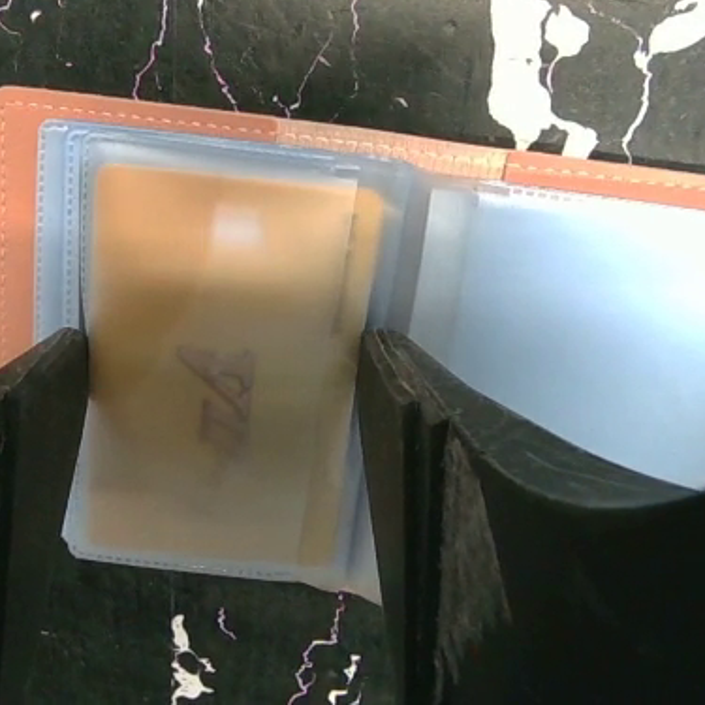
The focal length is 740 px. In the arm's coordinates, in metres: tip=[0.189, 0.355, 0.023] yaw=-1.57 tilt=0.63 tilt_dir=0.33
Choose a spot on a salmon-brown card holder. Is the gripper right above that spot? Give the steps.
Salmon-brown card holder: at (621, 301)
Going straight down, the gripper lands at: (224, 344)
Error right in the picture ≈ 0.074 m
Error up in the picture ≈ 0.014 m
Picture right, in the arm's axes = (cos(yaw), sin(yaw)) = (cos(-1.57), sin(-1.57)) = (0.001, -1.000)
Picture up, in the arm's axes = (-sin(yaw), cos(yaw)) = (1.000, 0.001)
Move = error right × picture right + error up × picture up = 0.074 × (0.001, -1.000) + 0.014 × (1.000, 0.001) = (0.014, -0.074) m
New position = tip + move = (0.189, 0.355) + (0.014, -0.074) = (0.203, 0.281) m
Length of the move = √(0.014² + (-0.074)²) = 0.075 m
Lined up (within 0.02 m)? 0.075 ≥ 0.02, so no
